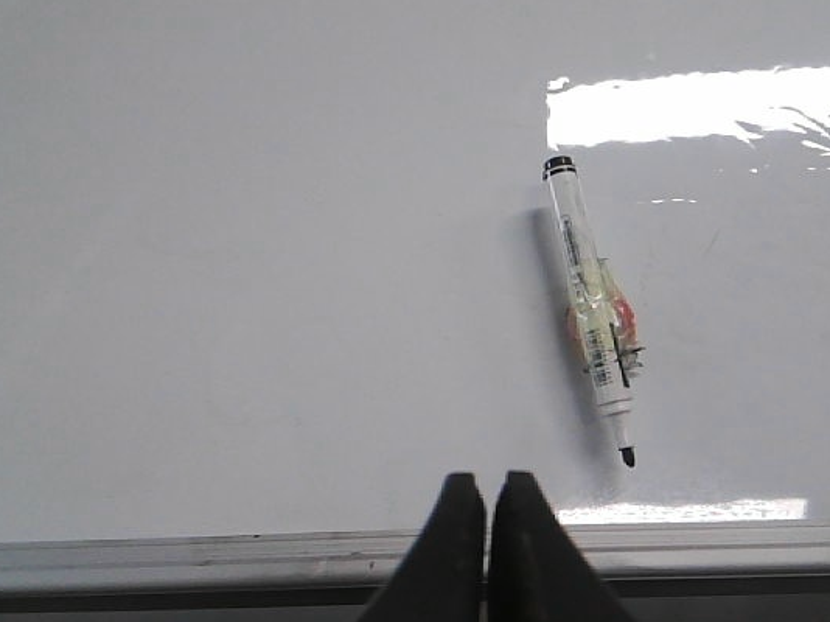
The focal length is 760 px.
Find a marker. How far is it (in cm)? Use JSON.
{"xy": [600, 316], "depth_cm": 31.8}
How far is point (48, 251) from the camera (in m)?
0.35
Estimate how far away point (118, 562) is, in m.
0.31
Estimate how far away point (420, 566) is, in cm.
8.5
